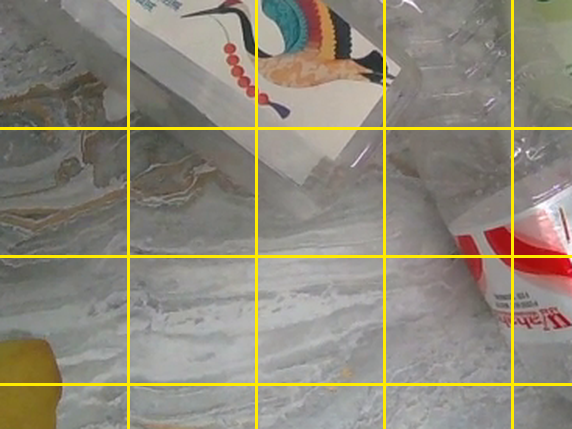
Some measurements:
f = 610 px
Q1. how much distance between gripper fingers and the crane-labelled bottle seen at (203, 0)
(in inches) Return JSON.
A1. {"answer_in": 4.7}

